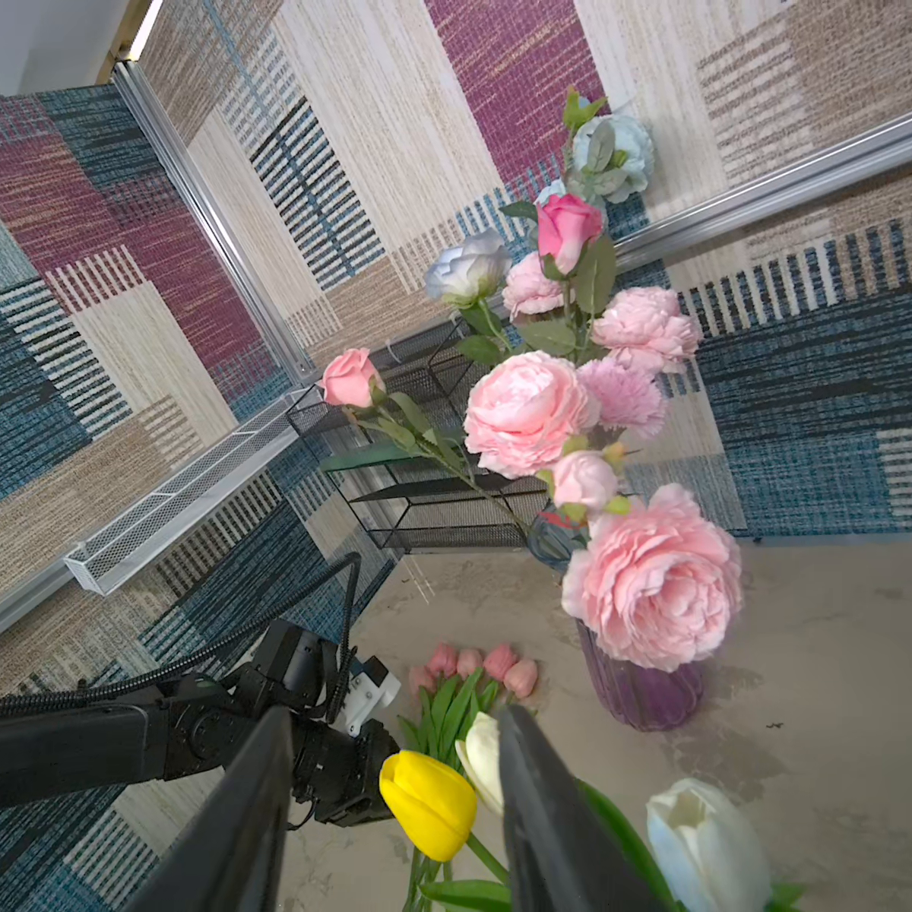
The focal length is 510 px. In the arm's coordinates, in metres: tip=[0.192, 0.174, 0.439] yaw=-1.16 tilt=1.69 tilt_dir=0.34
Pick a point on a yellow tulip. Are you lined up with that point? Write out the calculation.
Yellow tulip: pixel (427, 793)
Spot straight below the gripper: below the image
Gap right in the image ≈ -0.050 m
Gap up in the image ≈ 0.098 m
Image right, in the arm's axes = (cos(yaw), sin(yaw)) = (cos(-1.16), sin(-1.16)) = (0.399, -0.917)
Image up, in the arm's axes = (-sin(yaw), cos(yaw)) = (0.917, 0.399)
Move = gap right × image right + gap up × image up = -0.050 × (0.399, -0.917) + 0.098 × (0.917, 0.399) = (0.070, 0.085) m
Target = tip + move = (0.192, 0.174) + (0.070, 0.085) = (0.262, 0.259) m
Length of the move = √(0.070² + 0.085²) = 0.110 m
Lined up (within 0.02 m)? 0.110 ≥ 0.02, so no
